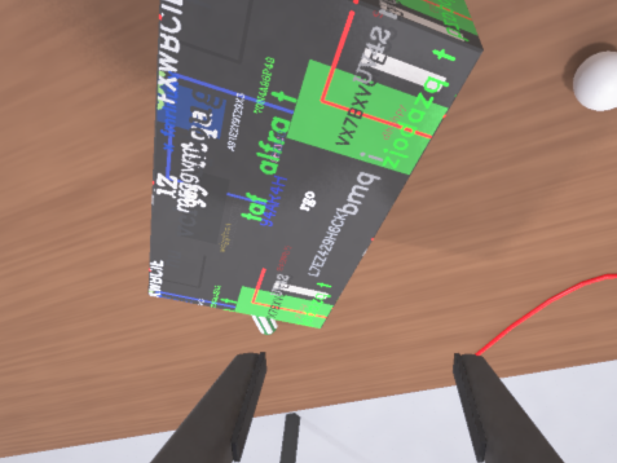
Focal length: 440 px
| farther one between the surface at (462,34) and the bulb at (616,84) | the bulb at (616,84) |
| farther one between the box at (289,97) and the surface at (101,197) | the surface at (101,197) |
| farther one between the surface at (585,398) and the surface at (551,325) | the surface at (585,398) |
